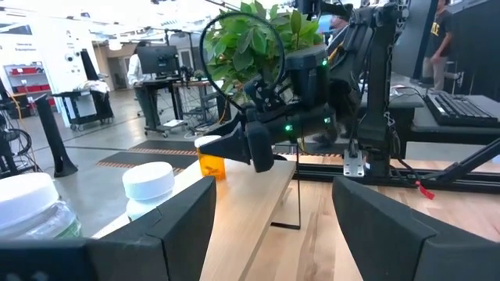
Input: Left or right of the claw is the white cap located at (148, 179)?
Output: Left
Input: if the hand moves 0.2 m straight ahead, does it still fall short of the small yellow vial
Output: Yep
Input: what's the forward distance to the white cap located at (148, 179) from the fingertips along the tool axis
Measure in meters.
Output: 0.097 m
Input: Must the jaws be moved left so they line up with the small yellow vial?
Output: Yep
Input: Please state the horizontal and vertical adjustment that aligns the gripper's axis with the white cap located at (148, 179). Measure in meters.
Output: Left 0.100 m, down 0.049 m
